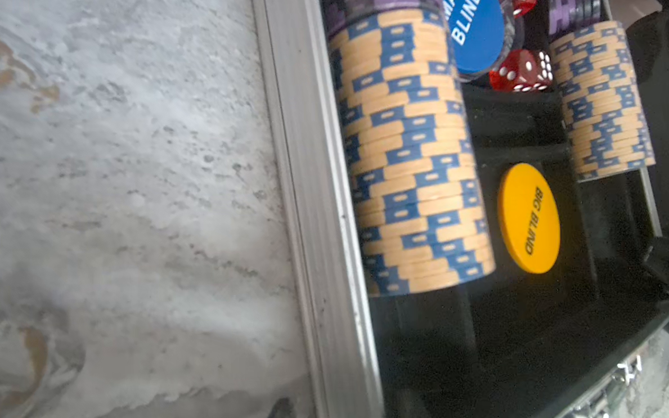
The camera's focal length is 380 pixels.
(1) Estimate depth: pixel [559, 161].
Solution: 17.4 cm.
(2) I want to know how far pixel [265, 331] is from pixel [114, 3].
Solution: 9.2 cm.
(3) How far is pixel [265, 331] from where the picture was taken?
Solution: 10.9 cm.
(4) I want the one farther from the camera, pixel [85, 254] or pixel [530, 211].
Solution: Pixel [530, 211].
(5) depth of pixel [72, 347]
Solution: 8.6 cm.
